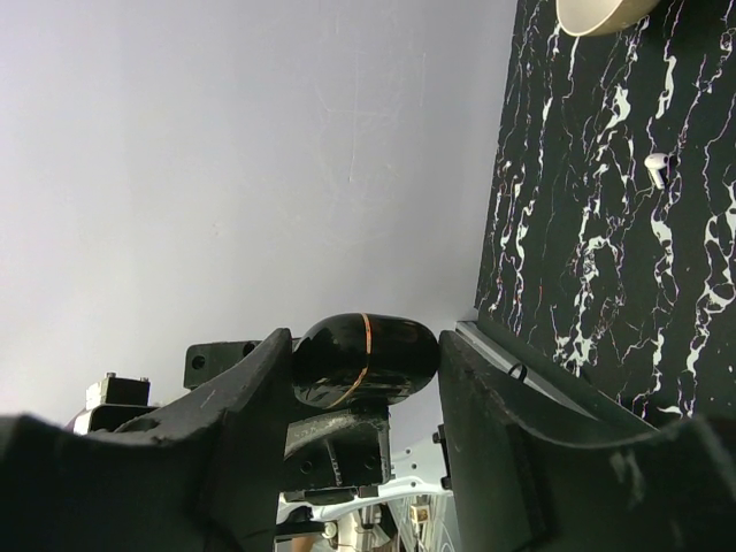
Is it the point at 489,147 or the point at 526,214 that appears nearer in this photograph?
the point at 526,214

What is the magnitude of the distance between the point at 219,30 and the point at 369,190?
0.297 m

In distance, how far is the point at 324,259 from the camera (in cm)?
71.5

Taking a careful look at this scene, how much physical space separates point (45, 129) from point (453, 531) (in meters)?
0.879

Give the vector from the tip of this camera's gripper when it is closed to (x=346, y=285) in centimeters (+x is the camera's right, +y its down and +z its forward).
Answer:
(-4.0, -1.1, 58.6)

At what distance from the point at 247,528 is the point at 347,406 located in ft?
0.200

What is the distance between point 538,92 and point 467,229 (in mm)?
241

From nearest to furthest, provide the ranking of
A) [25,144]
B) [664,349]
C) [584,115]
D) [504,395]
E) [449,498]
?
[504,395], [664,349], [584,115], [25,144], [449,498]

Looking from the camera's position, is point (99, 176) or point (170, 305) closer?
point (99, 176)

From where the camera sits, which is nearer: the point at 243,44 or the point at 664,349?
the point at 664,349

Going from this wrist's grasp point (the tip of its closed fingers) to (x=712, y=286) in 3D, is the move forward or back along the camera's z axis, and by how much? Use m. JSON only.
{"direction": "forward", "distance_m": 0.209}

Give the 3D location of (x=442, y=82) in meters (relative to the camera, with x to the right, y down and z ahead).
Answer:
(0.106, -0.301, 0.680)

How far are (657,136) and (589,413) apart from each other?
288 mm

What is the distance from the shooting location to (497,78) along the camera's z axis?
26.49 inches

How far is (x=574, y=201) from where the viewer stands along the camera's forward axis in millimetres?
516

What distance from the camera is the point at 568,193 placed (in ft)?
1.723

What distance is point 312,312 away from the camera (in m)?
0.735

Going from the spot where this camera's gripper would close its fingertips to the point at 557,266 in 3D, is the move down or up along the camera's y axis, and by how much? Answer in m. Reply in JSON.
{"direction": "up", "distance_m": 0.037}

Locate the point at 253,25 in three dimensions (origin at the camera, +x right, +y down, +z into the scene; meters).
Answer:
(-0.160, -0.343, 0.601)

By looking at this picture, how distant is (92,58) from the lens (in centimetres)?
56.5

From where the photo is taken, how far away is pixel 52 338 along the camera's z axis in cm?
65.1

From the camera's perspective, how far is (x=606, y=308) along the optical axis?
0.465 meters

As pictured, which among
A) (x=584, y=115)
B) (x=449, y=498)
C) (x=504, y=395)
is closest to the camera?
(x=504, y=395)

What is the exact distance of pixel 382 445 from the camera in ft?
0.634

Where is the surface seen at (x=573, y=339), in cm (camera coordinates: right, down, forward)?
(23.0, 6.8, 51.4)

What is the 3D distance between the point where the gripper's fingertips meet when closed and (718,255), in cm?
34.5

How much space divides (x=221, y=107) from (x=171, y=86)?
0.066 metres
